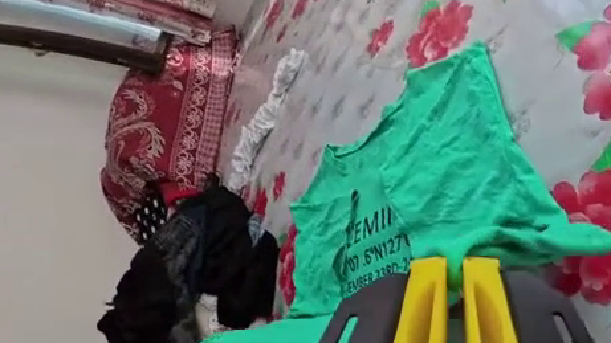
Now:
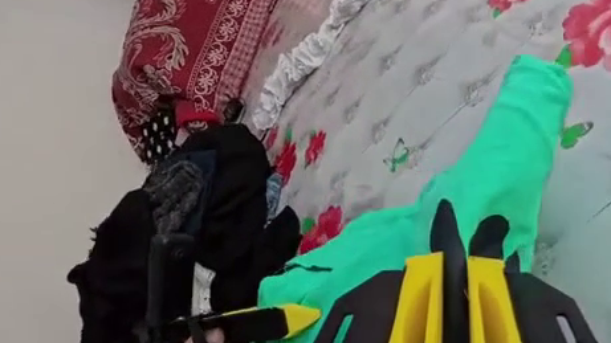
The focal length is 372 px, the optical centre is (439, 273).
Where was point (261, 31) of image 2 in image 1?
[223, 113]
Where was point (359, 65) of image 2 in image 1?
[299, 118]
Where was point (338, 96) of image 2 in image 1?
[288, 144]
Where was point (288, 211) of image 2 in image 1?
[267, 234]
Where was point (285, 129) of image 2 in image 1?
[256, 182]
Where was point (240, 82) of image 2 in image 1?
[213, 160]
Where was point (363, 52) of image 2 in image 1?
[300, 108]
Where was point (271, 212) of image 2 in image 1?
[254, 240]
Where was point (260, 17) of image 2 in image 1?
[220, 102]
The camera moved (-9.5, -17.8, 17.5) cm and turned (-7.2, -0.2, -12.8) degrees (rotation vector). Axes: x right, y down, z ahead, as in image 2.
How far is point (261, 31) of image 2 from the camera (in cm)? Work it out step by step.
Match in image 1: (223, 113)
Lens distortion: too large to triangulate
Estimated depth ≈ 134.0 cm
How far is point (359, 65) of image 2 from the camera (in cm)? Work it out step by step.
Match in image 1: (299, 118)
Lens distortion: too large to triangulate
Estimated depth ≈ 63.2 cm
